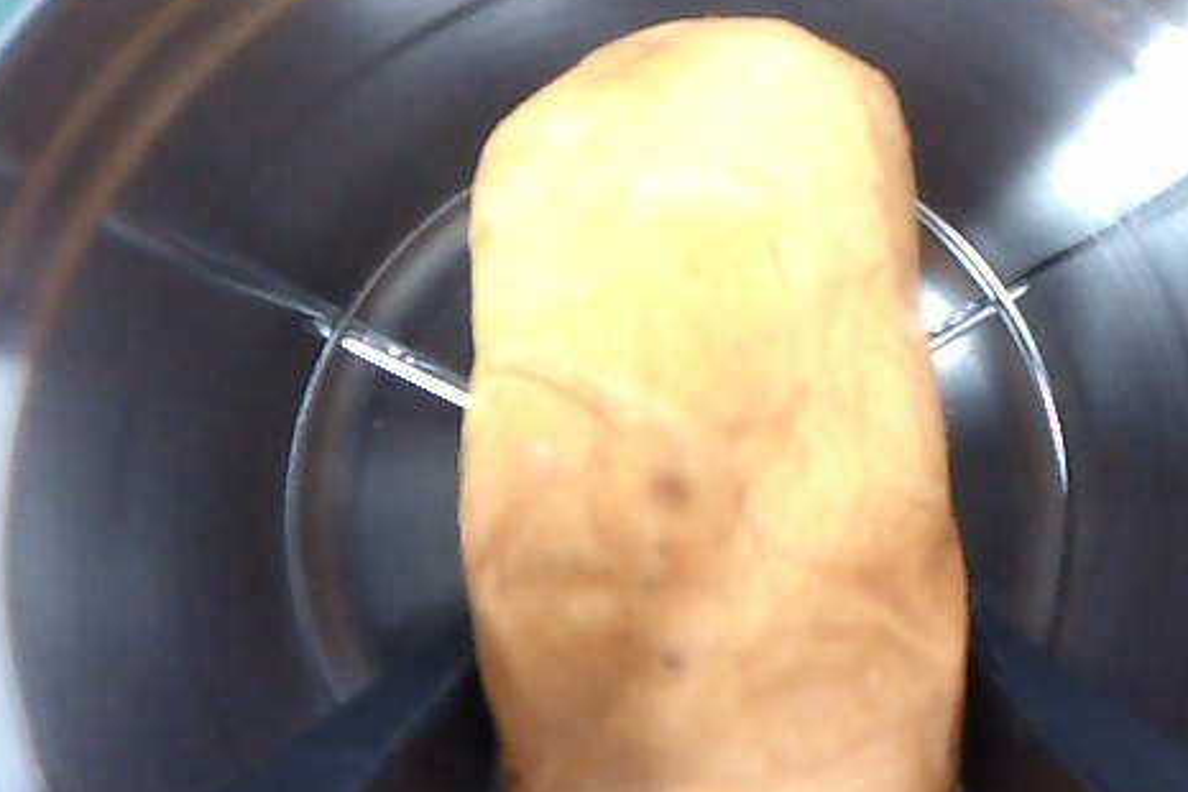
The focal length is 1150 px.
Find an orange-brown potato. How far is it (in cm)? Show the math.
Location: (703, 448)
Edge pixels: (460, 503), (946, 440)
Size in the image = √((946 − 460)² + (503 − 440)²) = 490 px
Actual size ≈ 4.3 cm
Depth = focal length × actual size ÷ size in the image = 1150 × 4.3 ÷ 490 = 10.1 cm
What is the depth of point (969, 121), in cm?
14.5
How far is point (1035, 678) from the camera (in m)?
0.102
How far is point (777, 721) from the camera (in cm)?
9.6
